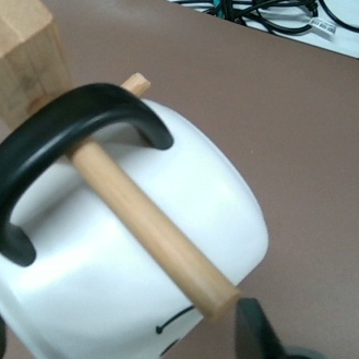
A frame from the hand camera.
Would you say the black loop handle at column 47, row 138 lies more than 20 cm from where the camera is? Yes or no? No
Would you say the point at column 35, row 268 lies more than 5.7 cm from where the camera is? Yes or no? Yes
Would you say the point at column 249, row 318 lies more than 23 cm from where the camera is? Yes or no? No
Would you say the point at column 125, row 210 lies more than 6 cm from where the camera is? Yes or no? Yes
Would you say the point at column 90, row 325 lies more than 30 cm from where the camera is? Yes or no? No
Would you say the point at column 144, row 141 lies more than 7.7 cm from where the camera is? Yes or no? Yes
